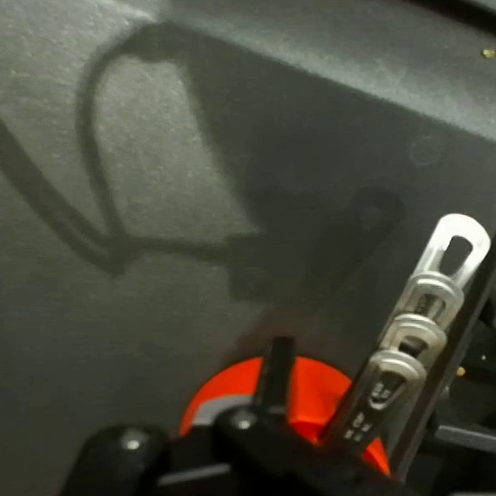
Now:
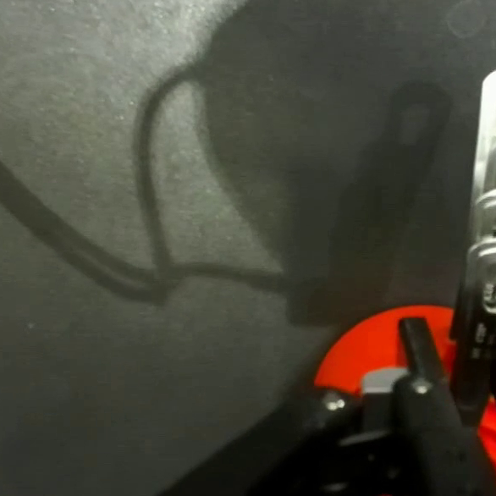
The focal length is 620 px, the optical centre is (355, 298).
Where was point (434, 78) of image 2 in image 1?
[387, 191]
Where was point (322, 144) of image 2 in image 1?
[277, 220]
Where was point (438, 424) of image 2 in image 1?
on the gripper
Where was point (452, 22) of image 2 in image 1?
[413, 150]
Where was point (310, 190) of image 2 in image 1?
[256, 255]
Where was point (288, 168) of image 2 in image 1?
[241, 232]
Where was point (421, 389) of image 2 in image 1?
on the gripper
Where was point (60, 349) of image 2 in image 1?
out of view
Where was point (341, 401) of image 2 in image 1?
on the gripper
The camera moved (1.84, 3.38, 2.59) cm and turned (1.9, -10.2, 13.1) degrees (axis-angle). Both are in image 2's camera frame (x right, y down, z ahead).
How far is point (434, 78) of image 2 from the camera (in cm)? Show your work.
In image 1: (387, 191)
Lens distortion: small
Corrected for the turn = (387, 191) rotated by (-1.9, 10.2, -13.1) degrees = (475, 193)
Parallax in y = 193 - 78 = 115 px
Pixels from centre = 193 - 298 = -105 px
Depth = (focal length × move down - pixels from centre × move ahead) / parallax = (620 × 3.38 - (-105) × 2.59) / 115 = (2095.6 - (-271.95)) / 115 = 2367.55 / 115 = 20.6 cm
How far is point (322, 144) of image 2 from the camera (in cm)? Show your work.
In image 1: (277, 220)
Lens distortion: small
Corrected for the turn = (277, 220) rotated by (-1.9, 10.2, -13.1) degrees = (374, 248)
Parallax in y = 248 - 144 = 104 px
Pixels from centre = 248 - 298 = -50 px
Depth = (focal length × move down - pixels from centre × move ahead) / parallax = (620 × 3.38 - (-50) × 2.59) / 104 = (2095.6 - (-129.5)) / 104 = 2225.1 / 104 = 21.4 cm
